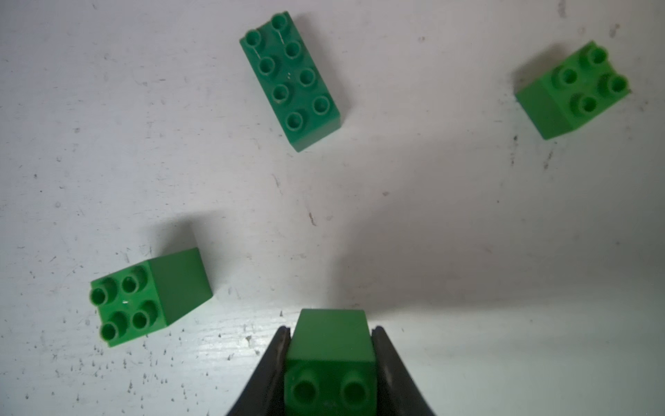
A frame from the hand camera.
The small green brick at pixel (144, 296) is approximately 3.1 cm in width.
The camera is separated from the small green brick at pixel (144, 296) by 11.2 cm.
